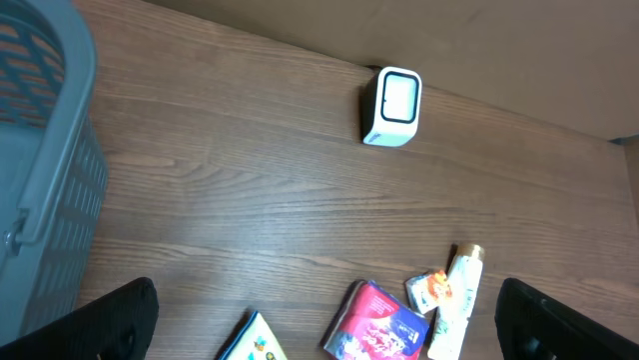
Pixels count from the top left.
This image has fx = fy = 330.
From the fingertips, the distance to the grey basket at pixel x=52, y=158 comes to 19 centimeters.
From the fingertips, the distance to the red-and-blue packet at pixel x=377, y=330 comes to 43 centimeters.
